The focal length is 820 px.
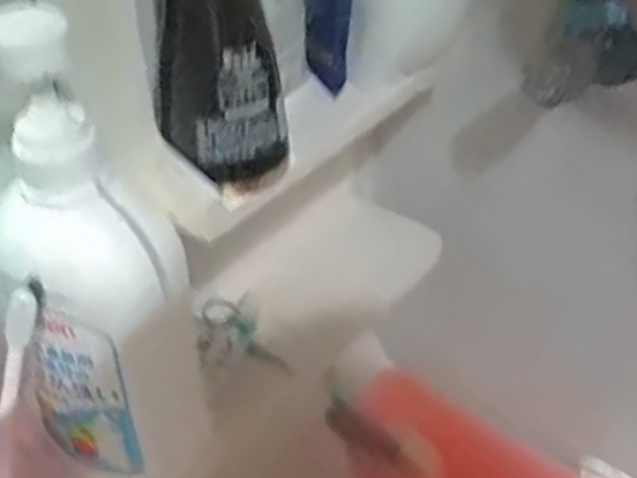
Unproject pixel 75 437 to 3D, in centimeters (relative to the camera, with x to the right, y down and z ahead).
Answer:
(-12.3, 10.1, 41.4)

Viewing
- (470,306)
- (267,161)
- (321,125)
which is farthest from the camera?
(470,306)

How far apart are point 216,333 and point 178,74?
0.221 metres

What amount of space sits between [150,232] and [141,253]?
0.034 feet

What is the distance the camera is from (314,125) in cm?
46.5

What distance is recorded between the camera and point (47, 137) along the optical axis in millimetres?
329

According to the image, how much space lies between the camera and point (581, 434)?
69.3 cm

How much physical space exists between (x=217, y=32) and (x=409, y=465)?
15.89 inches

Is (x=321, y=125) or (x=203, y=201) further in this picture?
(x=321, y=125)

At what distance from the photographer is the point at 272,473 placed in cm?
66.2

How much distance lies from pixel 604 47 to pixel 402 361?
37.1 cm

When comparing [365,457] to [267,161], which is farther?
[365,457]

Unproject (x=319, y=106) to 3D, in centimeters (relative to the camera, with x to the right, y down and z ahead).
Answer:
(0.0, -7.5, 46.4)

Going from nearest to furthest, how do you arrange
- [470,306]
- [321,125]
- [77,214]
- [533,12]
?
1. [77,214]
2. [321,125]
3. [533,12]
4. [470,306]

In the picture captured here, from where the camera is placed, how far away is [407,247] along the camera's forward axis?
0.618 m

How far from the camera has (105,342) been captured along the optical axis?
35.7 cm

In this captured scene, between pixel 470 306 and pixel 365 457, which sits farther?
pixel 470 306

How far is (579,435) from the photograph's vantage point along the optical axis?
2.277ft

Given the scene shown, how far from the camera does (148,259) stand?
0.349m

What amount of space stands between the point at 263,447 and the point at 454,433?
0.151m

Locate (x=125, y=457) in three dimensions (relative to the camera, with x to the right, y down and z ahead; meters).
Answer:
(-0.097, 0.110, 0.410)

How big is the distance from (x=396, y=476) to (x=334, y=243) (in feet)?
0.613

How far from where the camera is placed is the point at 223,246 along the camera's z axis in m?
0.631
